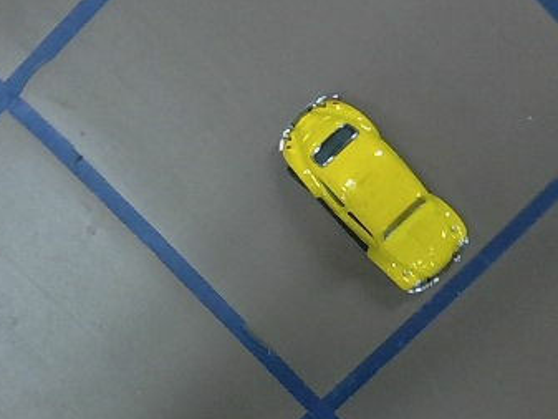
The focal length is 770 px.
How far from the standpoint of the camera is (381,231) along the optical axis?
0.387m

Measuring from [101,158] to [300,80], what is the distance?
11.4cm

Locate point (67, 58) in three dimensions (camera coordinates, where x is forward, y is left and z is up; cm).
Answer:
(40.7, 11.2, 8.0)

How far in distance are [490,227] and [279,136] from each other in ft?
0.411

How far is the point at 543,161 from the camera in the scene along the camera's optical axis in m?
0.426

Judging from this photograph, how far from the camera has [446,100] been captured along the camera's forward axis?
421mm

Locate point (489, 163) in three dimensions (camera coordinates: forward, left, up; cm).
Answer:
(42.4, -11.3, 2.4)

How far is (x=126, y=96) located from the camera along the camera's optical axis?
410 mm

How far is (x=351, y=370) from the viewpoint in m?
0.422

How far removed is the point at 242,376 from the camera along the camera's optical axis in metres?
0.418

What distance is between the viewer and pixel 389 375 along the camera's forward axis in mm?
424

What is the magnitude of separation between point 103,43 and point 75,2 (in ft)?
0.084

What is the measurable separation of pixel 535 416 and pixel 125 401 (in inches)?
8.99

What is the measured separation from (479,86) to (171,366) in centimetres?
22.4

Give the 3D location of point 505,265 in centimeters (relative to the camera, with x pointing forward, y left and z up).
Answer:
(42.6, -12.3, -3.1)

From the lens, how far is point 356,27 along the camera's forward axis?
1.368ft

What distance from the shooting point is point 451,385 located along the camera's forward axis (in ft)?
1.399

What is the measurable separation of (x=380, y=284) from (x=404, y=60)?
120 mm
